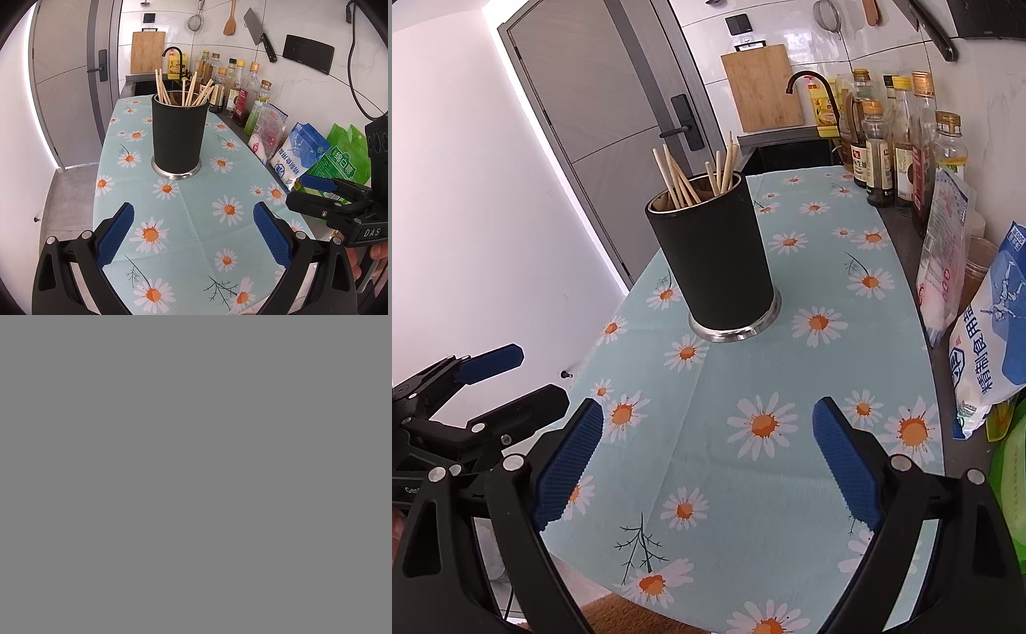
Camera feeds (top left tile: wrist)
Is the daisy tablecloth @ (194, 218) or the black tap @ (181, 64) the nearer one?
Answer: the daisy tablecloth
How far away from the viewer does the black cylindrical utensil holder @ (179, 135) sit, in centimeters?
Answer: 25.9 centimeters
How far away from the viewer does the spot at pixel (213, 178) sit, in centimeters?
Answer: 34.0 centimeters
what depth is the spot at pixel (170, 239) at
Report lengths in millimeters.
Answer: 225 millimeters
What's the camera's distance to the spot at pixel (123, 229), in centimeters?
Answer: 8.7 centimeters
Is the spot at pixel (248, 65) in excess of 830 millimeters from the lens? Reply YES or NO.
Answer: NO
